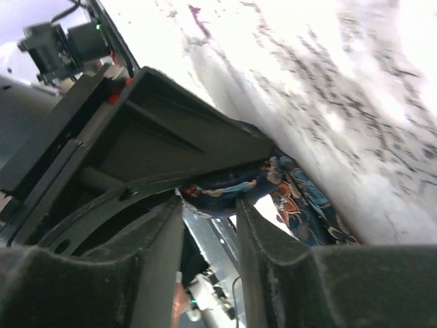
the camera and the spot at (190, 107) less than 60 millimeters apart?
no

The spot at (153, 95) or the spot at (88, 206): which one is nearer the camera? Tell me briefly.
The closer one is the spot at (88, 206).

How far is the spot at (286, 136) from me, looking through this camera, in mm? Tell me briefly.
Maybe 141 millimeters.

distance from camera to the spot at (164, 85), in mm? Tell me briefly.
Its depth is about 141 millimeters.

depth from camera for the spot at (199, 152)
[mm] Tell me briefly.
Maybe 139 millimeters.

